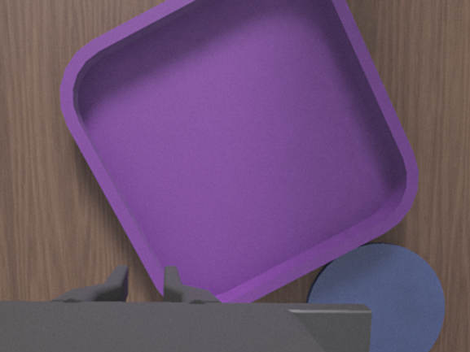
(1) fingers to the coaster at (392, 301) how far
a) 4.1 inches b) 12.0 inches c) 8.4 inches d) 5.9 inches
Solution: c
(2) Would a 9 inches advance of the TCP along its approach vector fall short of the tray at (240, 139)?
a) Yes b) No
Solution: b
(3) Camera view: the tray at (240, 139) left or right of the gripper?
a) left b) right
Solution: b
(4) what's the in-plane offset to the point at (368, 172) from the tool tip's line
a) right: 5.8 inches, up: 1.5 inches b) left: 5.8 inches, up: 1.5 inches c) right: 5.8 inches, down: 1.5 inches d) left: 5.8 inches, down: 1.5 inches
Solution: a
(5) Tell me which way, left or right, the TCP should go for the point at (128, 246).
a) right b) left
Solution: b
